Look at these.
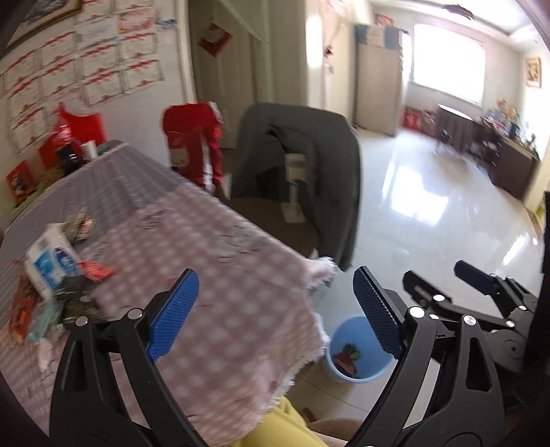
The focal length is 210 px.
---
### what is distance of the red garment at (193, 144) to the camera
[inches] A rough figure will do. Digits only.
35

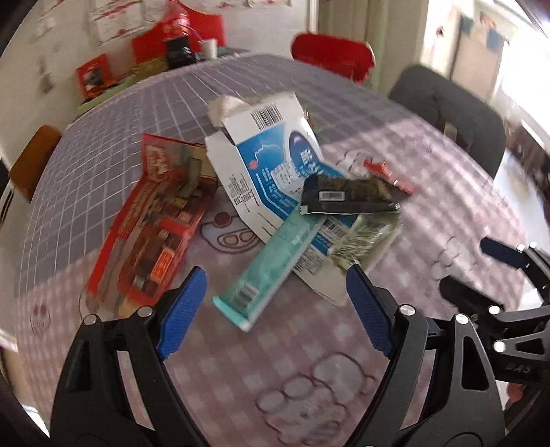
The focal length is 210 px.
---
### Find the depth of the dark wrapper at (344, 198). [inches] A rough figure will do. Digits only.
7

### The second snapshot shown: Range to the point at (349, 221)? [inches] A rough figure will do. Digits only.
7

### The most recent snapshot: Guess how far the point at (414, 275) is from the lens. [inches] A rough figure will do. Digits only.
6

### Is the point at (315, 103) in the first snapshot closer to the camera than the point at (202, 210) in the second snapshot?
nope

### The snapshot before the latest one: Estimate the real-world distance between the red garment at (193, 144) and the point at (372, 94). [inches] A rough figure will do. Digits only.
115

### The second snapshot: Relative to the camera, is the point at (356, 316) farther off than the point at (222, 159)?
nope

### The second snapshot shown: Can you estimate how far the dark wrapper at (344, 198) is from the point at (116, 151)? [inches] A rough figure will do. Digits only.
14

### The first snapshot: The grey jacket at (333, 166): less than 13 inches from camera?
nope

